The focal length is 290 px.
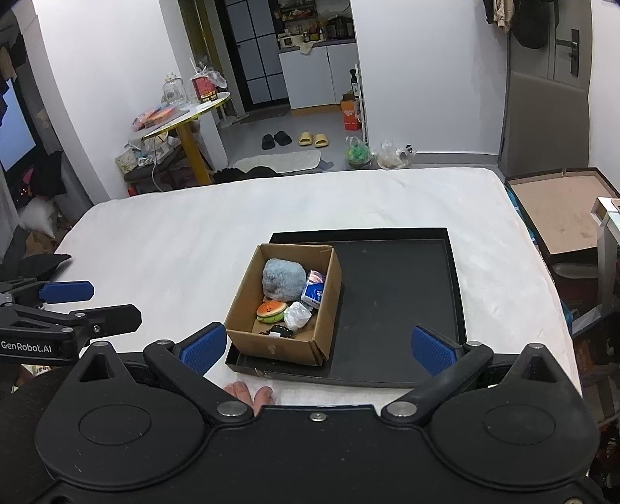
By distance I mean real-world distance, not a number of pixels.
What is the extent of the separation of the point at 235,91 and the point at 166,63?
182.2 centimetres

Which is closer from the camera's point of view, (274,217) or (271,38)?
(274,217)

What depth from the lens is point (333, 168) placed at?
1870 mm

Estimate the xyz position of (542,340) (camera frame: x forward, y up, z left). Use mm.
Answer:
(401, -160, -419)

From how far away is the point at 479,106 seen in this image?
142.2 centimetres

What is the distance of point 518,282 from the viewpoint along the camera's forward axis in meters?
0.500

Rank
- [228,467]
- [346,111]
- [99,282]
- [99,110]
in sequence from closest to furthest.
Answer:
[228,467] < [99,282] < [99,110] < [346,111]

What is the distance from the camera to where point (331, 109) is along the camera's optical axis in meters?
2.696

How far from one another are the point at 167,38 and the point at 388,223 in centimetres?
182.6

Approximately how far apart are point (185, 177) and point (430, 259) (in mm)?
1513

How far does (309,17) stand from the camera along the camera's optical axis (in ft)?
7.632

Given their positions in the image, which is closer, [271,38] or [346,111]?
[346,111]

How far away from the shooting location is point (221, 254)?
29.06 inches

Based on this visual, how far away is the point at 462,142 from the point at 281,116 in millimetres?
1996

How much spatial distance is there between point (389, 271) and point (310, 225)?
26.1 centimetres

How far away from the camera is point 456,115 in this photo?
59.18 inches

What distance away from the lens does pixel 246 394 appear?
1.474 feet

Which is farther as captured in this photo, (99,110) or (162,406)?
(99,110)

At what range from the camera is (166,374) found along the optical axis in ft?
0.221

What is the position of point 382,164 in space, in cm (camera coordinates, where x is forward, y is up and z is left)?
(170.2, 55.8, -40.4)

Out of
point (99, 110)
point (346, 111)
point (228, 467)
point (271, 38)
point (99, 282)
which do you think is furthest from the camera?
point (271, 38)

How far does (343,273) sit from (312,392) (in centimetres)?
26.0

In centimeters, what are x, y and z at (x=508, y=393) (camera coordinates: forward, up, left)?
(5.3, -3.4, -4.7)
